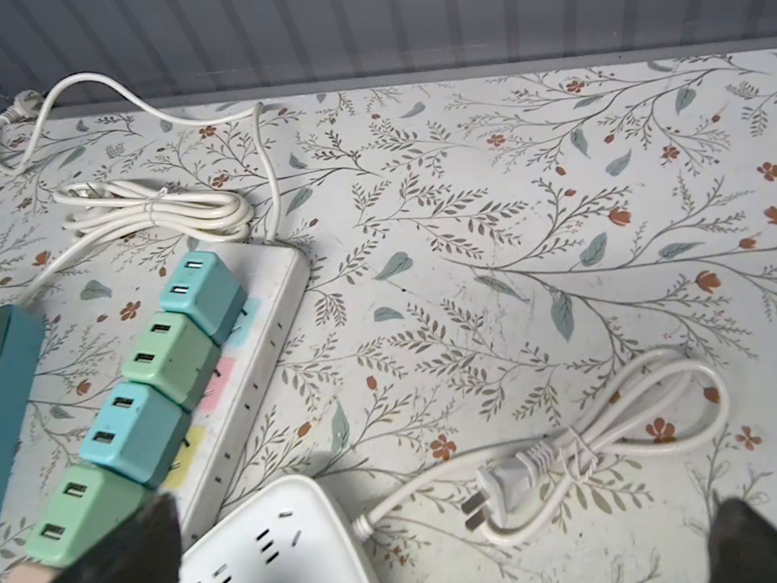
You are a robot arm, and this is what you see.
Input: Given that the teal plug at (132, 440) won't move, must the long power strip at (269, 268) go left or right to reach it?
Output: left
Input: In this gripper camera view, is the teal plug narrow enough to fit between fingers that open to 100 mm?
Output: yes
Input: If you start at the long power strip and move toward the teal plug in the picture, do you go down or up?
Output: down
